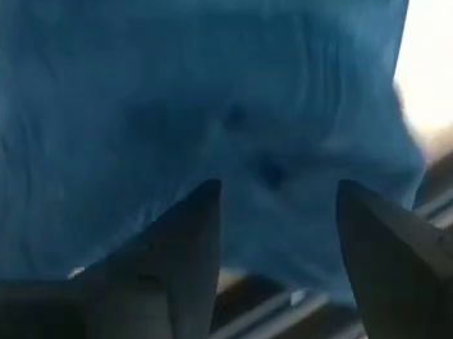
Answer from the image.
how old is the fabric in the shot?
can't tell its age from a photo

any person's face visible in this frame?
no, no face in view

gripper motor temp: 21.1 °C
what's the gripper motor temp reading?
21.1 °C

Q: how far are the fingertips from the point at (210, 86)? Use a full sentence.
The separation between the fingertips and the point at (210, 86) measures 6.0 centimetres.

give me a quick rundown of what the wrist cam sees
A piece of blue fabric with some soft folds fills most of the view, and the image is blurry. Two dark gripper fingers come in from the bottom left and bottom right. There's a bright patch at the upper right and some light and dark stripes near the bottom right.

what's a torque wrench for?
tightening bolts to a set torque

